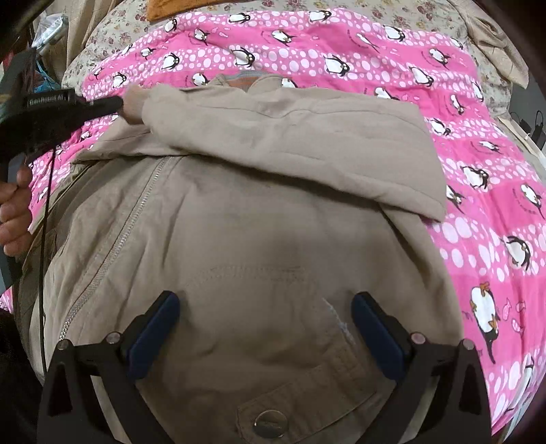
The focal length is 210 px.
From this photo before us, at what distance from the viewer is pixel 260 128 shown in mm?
142

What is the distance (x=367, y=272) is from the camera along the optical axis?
109 mm

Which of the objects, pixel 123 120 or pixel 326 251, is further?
pixel 123 120

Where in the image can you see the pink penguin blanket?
[495, 191]

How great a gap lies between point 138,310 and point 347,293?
0.117 meters

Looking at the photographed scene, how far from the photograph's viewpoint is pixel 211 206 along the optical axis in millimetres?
141

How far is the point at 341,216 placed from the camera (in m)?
0.134

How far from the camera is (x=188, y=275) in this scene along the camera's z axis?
0.112 meters

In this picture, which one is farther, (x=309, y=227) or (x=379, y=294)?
(x=309, y=227)

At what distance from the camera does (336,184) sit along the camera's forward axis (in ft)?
0.402

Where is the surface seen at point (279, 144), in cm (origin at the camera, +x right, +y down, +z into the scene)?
(1.0, -6.1, 13.4)

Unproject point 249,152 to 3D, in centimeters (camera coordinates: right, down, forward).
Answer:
(-1.0, -5.7, 13.9)

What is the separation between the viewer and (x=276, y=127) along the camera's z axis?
0.140 meters

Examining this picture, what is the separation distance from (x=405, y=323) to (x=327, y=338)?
47mm

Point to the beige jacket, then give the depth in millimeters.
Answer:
(259, 239), 124 millimeters

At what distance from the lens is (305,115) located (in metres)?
0.140

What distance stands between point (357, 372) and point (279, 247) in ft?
0.267

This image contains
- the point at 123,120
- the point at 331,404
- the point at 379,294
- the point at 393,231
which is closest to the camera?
the point at 331,404

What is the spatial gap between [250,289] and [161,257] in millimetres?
60
